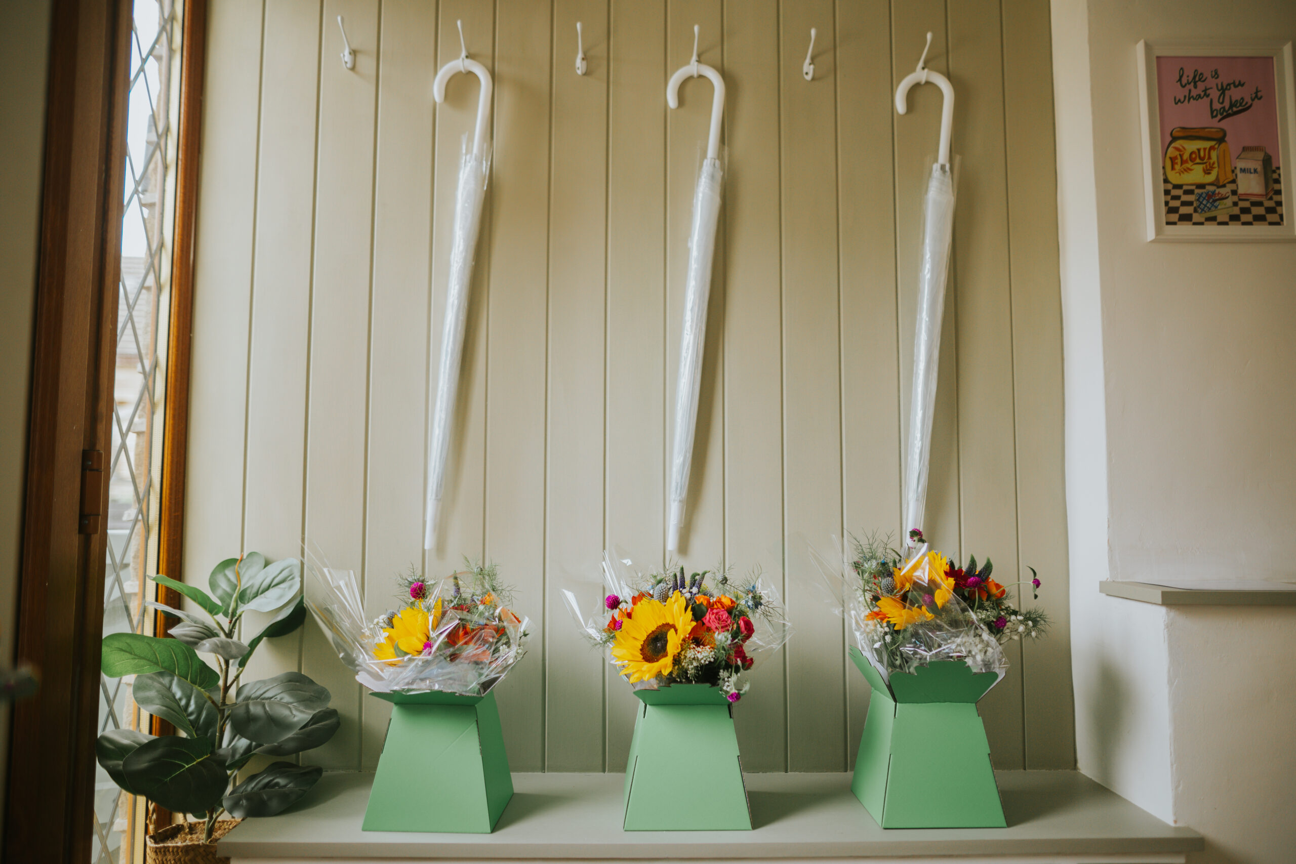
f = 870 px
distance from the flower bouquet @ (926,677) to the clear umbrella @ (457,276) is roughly 104 centimetres
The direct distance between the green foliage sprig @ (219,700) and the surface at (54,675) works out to 33 centimetres.
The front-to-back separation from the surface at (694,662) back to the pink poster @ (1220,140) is 24 centimetres.
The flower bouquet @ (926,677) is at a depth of 133 centimetres.
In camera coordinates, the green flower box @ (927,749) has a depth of 134 centimetres.
